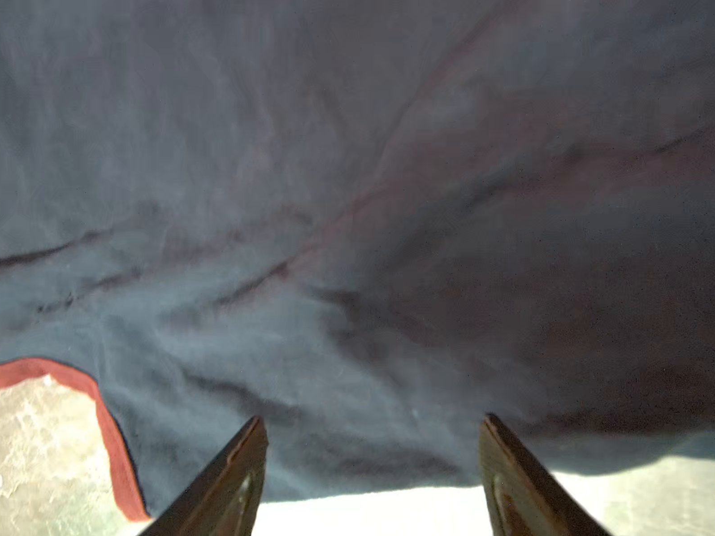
### Depth to the surface at <686, 105>, please. Roughly is fine. Answer in a sentence.
The surface at <686, 105> is at a depth of 10 centimeters.

### depth of the surface at <383, 201>
Roughly is fine. Answer in a sentence.
The camera sees the surface at <383, 201> at a depth of 13 centimeters.

### What distance is the surface at <630, 235> from the camera at? Roughly is fine. Answer in a sentence.
The distance from the camera to the surface at <630, 235> is 11 centimeters.

### Need depth of the surface at <347, 289> from the camera. Roughly is fine. Answer in a sentence.
From the viewpoint of this photo, the surface at <347, 289> is 14 centimeters away.

### distance from the surface at <425, 499> to the surface at <630, 235>? Roughly is fine. Answer in a sentence.
The surface at <425, 499> and the surface at <630, 235> are 14 centimeters apart.

